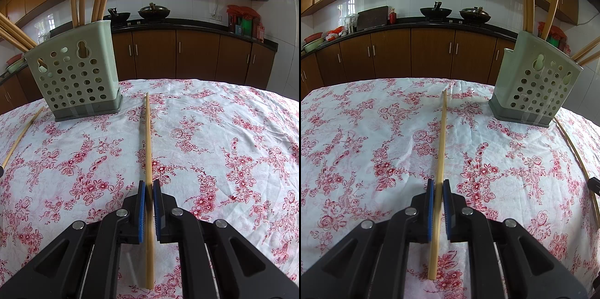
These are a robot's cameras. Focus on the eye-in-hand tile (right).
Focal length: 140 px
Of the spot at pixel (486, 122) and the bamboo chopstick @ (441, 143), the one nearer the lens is the bamboo chopstick @ (441, 143).
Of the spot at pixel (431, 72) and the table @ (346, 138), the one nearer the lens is the table @ (346, 138).
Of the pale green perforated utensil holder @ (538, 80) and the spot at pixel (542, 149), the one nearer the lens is the pale green perforated utensil holder @ (538, 80).
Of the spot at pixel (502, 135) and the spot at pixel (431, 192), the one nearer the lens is the spot at pixel (431, 192).
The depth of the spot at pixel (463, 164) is 147 millimeters.
